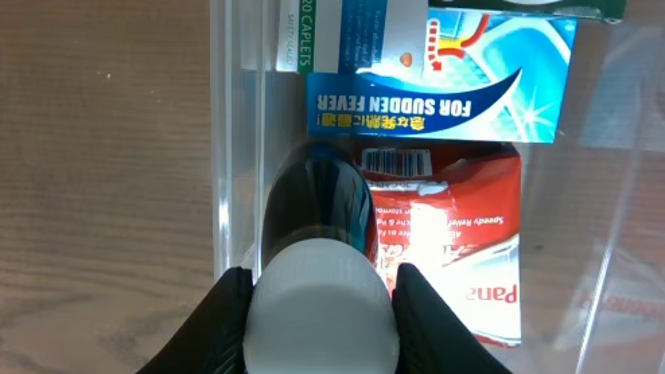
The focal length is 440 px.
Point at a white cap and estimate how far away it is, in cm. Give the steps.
Pixel: (321, 318)
Endpoints: (251, 307), (391, 307)
Apparent span = 391 - 251 = 140 px
True span: about 2.6 cm
Depth = focal length * true span / apparent span = 440 * 2.6 / 140 = 8.2 cm
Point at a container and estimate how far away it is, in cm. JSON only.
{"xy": [632, 183], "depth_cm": 20.8}
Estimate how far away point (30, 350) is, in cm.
26.8
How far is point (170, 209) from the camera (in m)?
0.23
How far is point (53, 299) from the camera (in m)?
0.26
